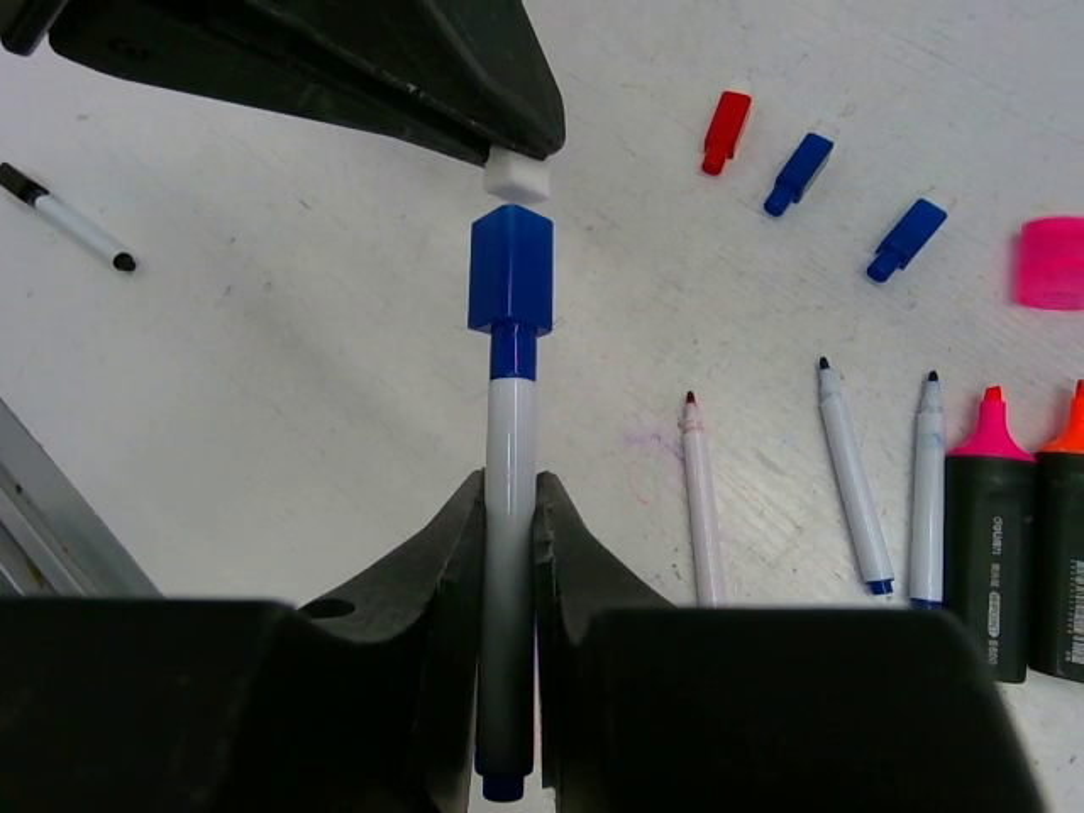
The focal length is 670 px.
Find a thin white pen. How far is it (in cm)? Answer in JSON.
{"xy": [510, 432], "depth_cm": 11.8}
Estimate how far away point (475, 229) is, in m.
0.128
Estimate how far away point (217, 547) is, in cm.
29.2
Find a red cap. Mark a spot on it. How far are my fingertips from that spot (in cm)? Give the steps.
Where the fingertips would meet: pixel (514, 490), depth ≈ 14.9 cm
Red cap: pixel (725, 131), depth ≈ 27.5 cm
Forward = object depth - fingertip depth = 27.5 - 14.9 = 12.6 cm
Right of the fingertips ≈ 8.3 cm
Down from the fingertips ≈ -13.6 cm
Straight-line distance = √(forward² + right² + down²) = √(12.6² + 8.3² + (-13.6)²) = 20.3 cm
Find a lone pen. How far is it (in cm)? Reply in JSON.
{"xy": [66, 219], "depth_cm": 34.1}
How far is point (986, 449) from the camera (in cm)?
22.5
